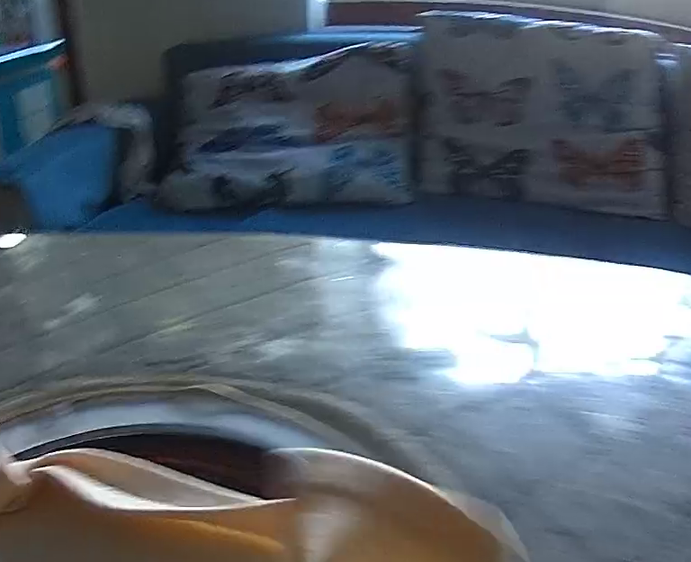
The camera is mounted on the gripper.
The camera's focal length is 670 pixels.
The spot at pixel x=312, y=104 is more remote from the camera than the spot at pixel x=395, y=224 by 0.23m.
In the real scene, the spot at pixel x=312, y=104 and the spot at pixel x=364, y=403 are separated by 1.44m, point to point.
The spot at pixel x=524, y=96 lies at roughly 1.54m from the camera.
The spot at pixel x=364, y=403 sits 0.31m from the camera.
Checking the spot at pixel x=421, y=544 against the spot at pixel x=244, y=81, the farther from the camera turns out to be the spot at pixel x=244, y=81.
